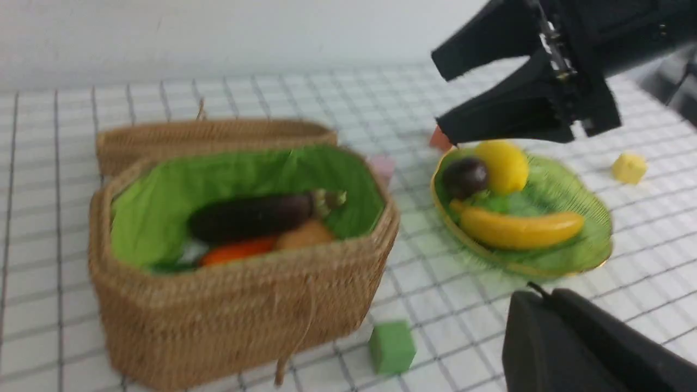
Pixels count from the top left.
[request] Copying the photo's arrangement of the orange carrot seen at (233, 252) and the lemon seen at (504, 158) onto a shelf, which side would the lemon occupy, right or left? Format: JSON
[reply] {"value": "right"}
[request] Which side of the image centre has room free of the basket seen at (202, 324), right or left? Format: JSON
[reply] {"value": "right"}
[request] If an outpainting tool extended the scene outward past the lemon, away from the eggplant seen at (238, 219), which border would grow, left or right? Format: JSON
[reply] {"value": "right"}
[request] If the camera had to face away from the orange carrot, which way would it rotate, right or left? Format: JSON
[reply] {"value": "right"}
